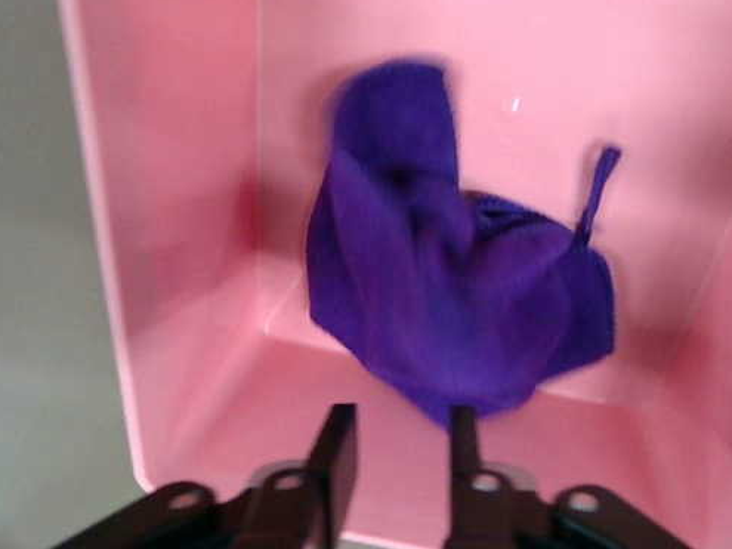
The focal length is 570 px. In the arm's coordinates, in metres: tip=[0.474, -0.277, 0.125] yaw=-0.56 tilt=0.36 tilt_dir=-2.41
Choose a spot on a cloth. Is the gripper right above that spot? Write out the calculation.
Cloth: at (468, 299)
Where the gripper would land: (429, 320)
Offset right in the picture ~ 0.013 m
Offset up in the picture ~ 0.006 m
Picture right, in the arm's axes = (cos(yaw), sin(yaw)) = (cos(-0.56), sin(-0.56)) = (0.847, -0.531)
Picture up, in the arm's axes = (-sin(yaw), cos(yaw)) = (0.531, 0.847)
Move = offset right * picture right + offset up * picture up = 0.013 * (0.847, -0.531) + 0.006 * (0.531, 0.847) = (0.014, -0.002) m
Target = tip + move = (0.474, -0.277) + (0.014, -0.002) = (0.488, -0.279) m
Length of the move = sqrt(0.014**2 + (-0.002)**2) = 0.014 m
Lined up (within 0.02 m)? 0.014 < 0.02, so yes
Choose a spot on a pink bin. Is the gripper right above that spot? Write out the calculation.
Pink bin: at (714, 25)
Where the gripper would land: (429, 320)
Offset right in the picture ~ 0.106 m
Offset up in the picture ~ 0.097 m
Picture right, in the arm's axes = (cos(yaw), sin(yaw)) = (cos(-0.56), sin(-0.56)) = (0.847, -0.531)
Picture up, in the arm's axes = (-sin(yaw), cos(yaw)) = (0.531, 0.847)
Move = offset right * picture right + offset up * picture up = 0.106 * (0.847, -0.531) + 0.097 * (0.531, 0.847) = (0.141, 0.026) m
Target = tip + move = (0.474, -0.277) + (0.141, 0.026) = (0.615, -0.251) m
Length of the move = sqrt(0.141**2 + 0.026**2) = 0.143 m
Lined up (within 0.02 m)? 0.143 >= 0.02, so no
